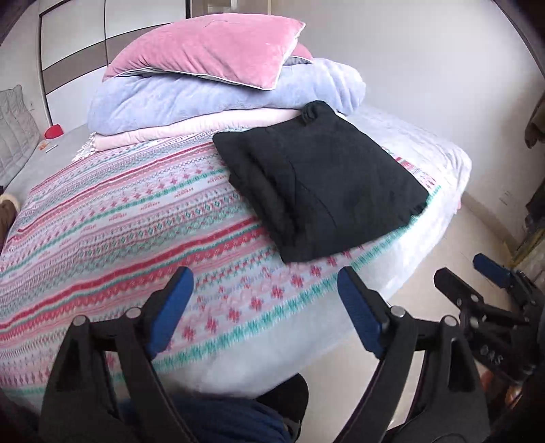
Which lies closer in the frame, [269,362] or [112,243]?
[269,362]

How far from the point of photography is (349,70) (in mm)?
523

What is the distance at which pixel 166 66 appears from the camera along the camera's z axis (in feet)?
1.37

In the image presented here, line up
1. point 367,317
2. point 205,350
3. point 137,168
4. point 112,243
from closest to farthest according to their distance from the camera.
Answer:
point 367,317 < point 205,350 < point 112,243 < point 137,168

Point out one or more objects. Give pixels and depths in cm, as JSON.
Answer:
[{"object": "pink blanket", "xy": [191, 126], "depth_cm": 55.9}, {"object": "black garment", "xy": [320, 191], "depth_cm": 24.2}, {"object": "pink pillow", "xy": [208, 51], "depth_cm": 43.6}, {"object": "patterned bedspread", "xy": [119, 218], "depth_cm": 31.1}, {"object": "folded lavender duvet", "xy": [211, 102], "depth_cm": 52.0}]

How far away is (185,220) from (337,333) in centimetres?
26.8

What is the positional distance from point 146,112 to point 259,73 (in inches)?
13.80

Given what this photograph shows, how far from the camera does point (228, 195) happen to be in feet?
1.16

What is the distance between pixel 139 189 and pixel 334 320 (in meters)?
0.43

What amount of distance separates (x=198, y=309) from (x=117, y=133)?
627 millimetres

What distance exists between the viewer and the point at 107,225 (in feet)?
0.97

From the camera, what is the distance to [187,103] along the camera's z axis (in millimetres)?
513

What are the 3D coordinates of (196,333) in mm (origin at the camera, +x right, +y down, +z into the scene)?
(-74, 121, 188)

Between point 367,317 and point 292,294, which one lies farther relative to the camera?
point 292,294

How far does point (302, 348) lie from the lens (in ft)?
0.65

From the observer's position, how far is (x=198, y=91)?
49.9cm

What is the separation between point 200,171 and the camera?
41.9cm

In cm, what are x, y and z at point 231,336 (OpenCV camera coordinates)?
(-3.6, 12.3, 19.1)
